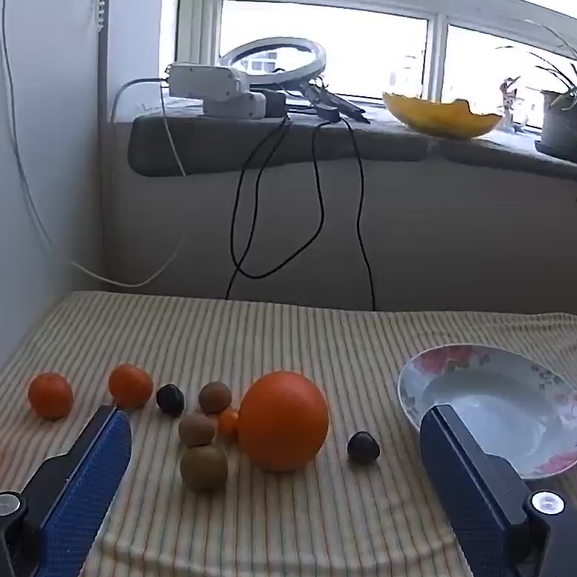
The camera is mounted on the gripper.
If I'm looking into the lens and want the small fruit @ (x=52, y=398) moved next to the big orange @ (x=282, y=407), do I move it to my right or left? -> left
If the camera pans steadily, which direction, left or right, keeps the small fruit @ (x=52, y=398) in view the longest? -> left
